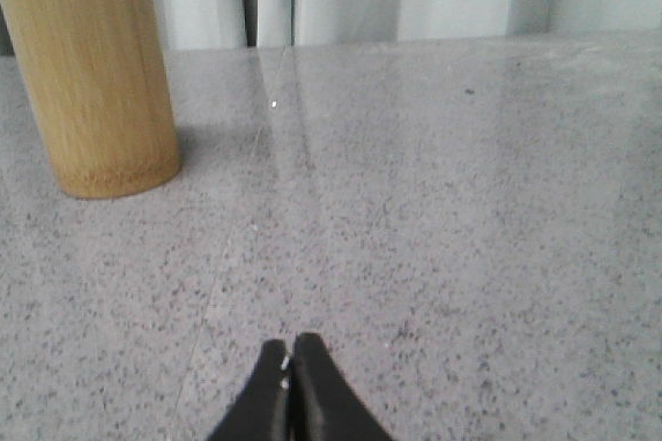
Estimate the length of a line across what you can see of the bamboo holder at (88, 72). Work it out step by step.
True span ~ 7.4 cm
Edge pixels: (25, 84), (163, 59)
Apparent span = sqrt((163 - 25)**2 + (84 - 59)**2) = 140 px
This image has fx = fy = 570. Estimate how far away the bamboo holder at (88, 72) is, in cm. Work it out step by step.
Depth = focal length * true span / apparent span = 570 * 7.4 / 140 = 30.1 cm
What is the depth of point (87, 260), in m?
0.28
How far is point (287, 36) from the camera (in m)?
0.65
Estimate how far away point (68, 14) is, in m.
0.28
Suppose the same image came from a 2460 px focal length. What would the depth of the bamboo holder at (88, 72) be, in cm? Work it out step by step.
Depth = focal length * true span / apparent span = 2460 * 7.4 / 140 = 130.0 cm
